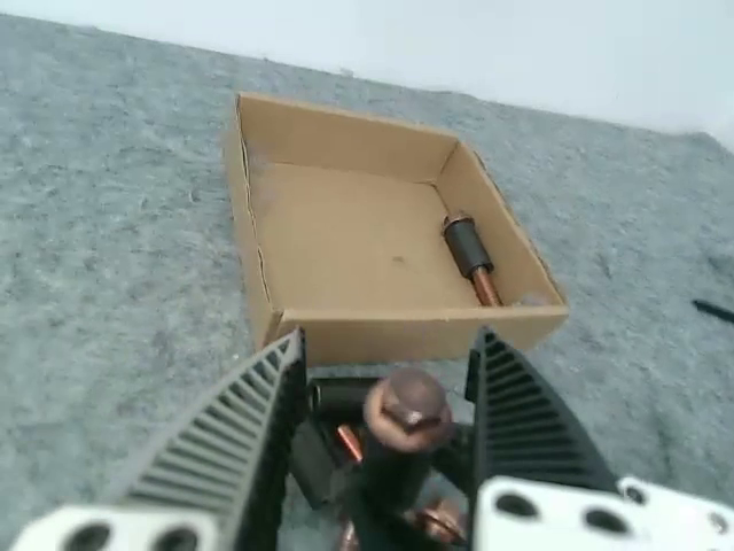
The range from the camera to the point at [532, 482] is 80 mm.
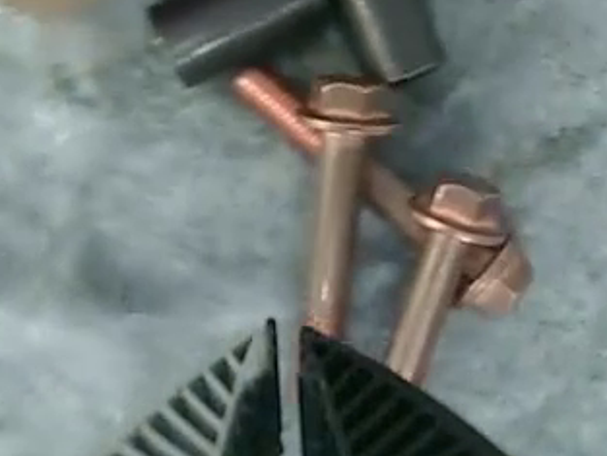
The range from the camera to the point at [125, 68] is 196 mm.
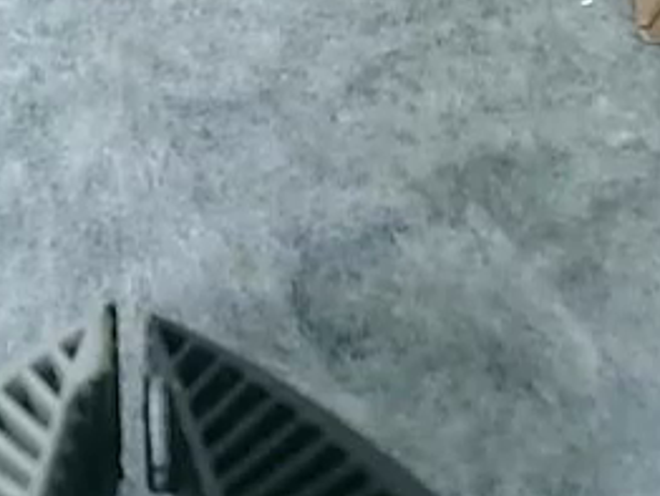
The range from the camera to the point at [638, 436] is 181 mm.
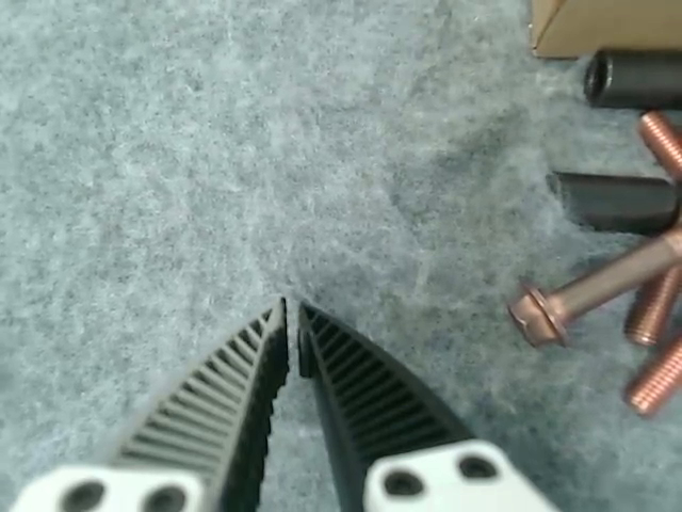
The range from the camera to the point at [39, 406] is 152 mm.
